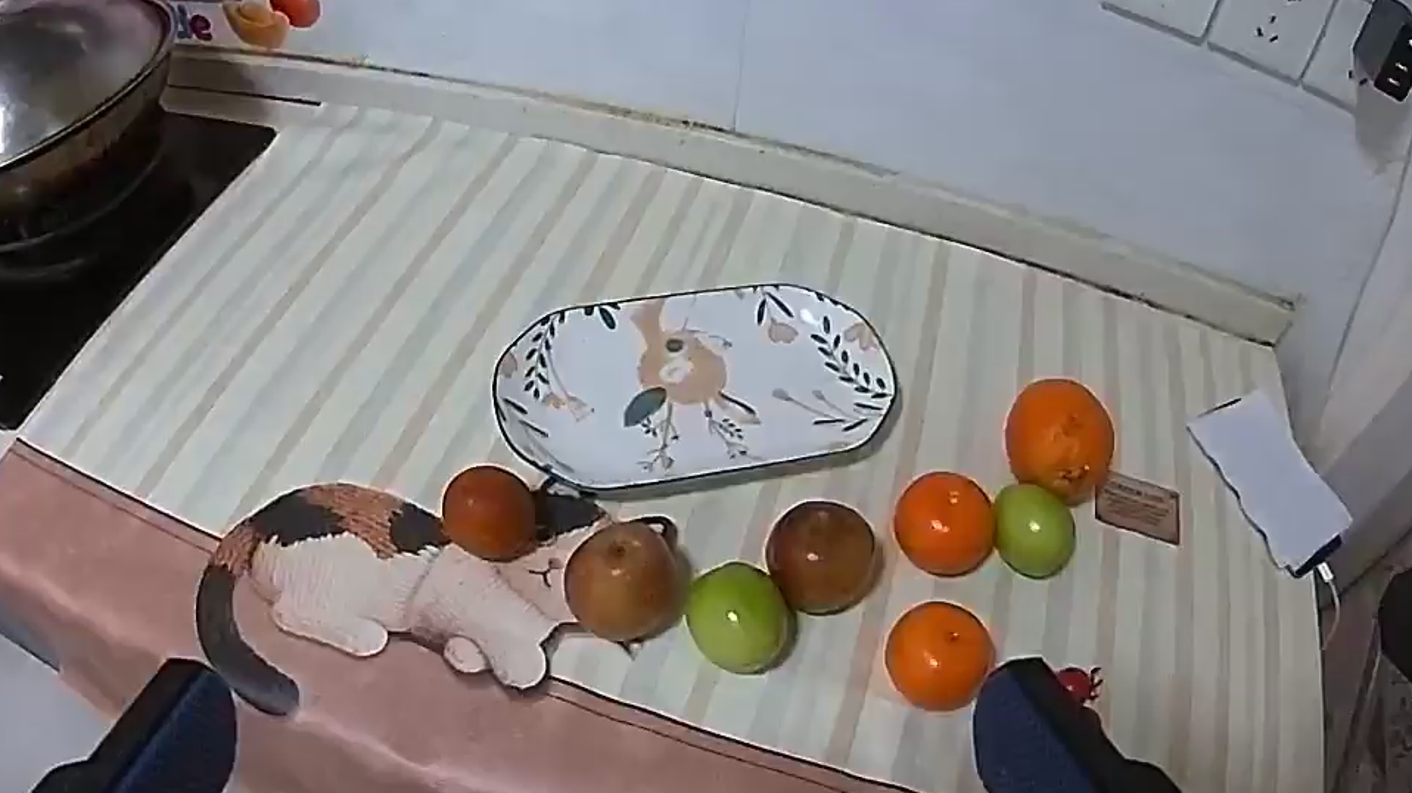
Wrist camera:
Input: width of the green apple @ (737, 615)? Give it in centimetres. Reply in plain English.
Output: In reality, the green apple @ (737, 615) is 5.5 centimetres wide.
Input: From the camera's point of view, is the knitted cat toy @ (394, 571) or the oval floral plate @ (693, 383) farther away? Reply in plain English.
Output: Of the pair the oval floral plate @ (693, 383) and the knitted cat toy @ (394, 571), the one farther out is the oval floral plate.
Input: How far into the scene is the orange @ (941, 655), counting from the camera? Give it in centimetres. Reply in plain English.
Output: The orange @ (941, 655) is at a depth of 46.3 centimetres.
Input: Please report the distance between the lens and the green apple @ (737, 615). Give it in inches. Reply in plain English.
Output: The estimated depth of the green apple @ (737, 615) from the camera is 18.9 inches.
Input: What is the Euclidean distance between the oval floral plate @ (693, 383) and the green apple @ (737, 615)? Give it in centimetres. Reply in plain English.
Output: Going straight from the oval floral plate @ (693, 383) to the green apple @ (737, 615) covers 19.9 centimetres.
